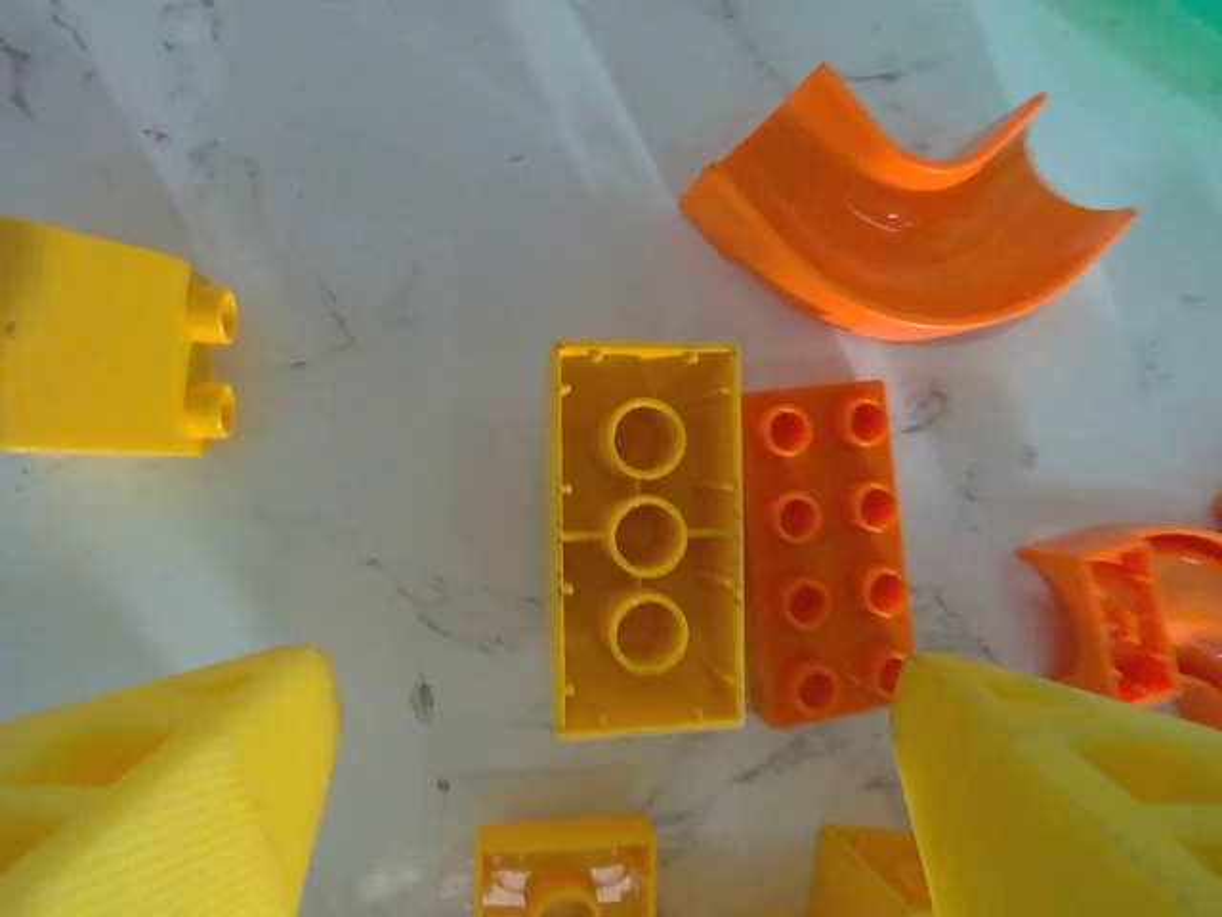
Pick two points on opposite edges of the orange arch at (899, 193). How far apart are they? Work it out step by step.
Real size ≈ 6.0 cm
Endpoints: (800, 83), (1012, 318)
Size in the image = √((1012 − 800)² + (318 − 83)²) = 316 px
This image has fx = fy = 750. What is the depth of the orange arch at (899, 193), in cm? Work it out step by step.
Distance = focal length × real size / size in the image = 750 × 6.0 / 316 = 14.2 cm
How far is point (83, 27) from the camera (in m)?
0.129
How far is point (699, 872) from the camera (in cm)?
14.6
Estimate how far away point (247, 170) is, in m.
0.134
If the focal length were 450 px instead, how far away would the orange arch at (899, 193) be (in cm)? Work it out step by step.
Distance = focal length × real size / size in the image = 450 × 6.0 / 316 = 8.5 cm
